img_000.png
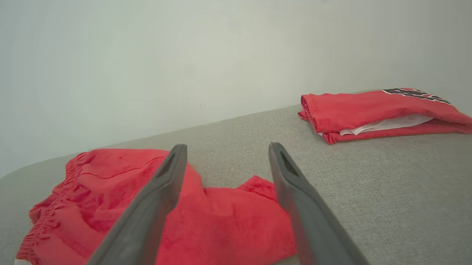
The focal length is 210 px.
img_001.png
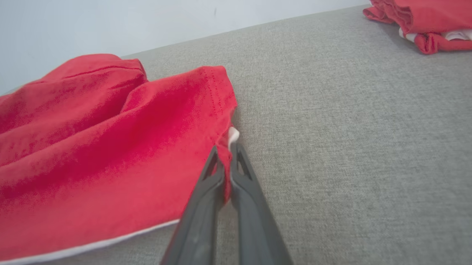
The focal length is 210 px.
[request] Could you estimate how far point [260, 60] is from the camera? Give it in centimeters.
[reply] 22.8 centimeters
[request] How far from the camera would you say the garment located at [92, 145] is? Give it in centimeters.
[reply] 13.5 centimeters
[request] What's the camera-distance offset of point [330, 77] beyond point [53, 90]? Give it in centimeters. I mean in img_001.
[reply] 3.1 centimeters
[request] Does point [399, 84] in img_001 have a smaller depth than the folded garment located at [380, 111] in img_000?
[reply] Yes
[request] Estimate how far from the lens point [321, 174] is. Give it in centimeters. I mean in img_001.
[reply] 11.7 centimeters
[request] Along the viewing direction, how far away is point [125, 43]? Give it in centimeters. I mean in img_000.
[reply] 57.3 centimeters
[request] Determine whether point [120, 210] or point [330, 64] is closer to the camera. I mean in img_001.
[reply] Point [120, 210]
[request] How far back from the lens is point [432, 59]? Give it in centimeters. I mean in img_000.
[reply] 57.2 centimeters
